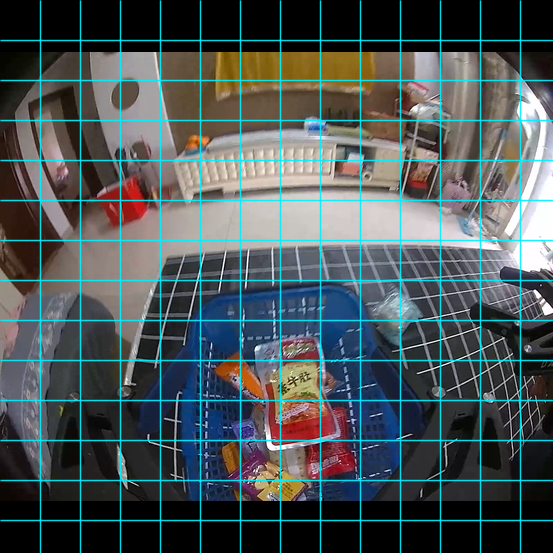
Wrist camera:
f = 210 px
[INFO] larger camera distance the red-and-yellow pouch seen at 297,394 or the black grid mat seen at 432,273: The black grid mat
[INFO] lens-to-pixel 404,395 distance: 0.069 meters
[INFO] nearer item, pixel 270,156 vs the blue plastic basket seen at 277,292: The blue plastic basket seen at 277,292
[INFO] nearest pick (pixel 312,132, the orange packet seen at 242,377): The orange packet seen at 242,377
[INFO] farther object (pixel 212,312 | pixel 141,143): Pixel 141,143
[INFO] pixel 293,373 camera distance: 0.225 meters
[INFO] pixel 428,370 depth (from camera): 0.261 meters
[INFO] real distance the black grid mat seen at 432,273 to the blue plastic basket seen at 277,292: 0.384 meters
